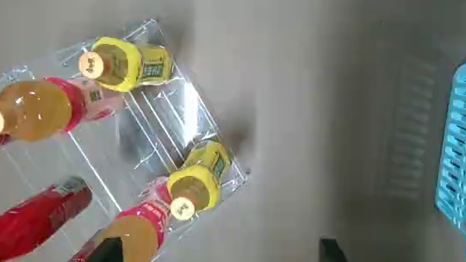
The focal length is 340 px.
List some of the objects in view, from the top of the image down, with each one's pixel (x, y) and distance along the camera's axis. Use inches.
- yellow-labeled bottle: [117, 65]; 14.9 in
- pink-labeled juice bottle: [75, 96]; 15.0 in
- pink-labeled juice bottle: [101, 102]; 17.3 in
- yellow-labeled bottle: [195, 187]; 16.2 in

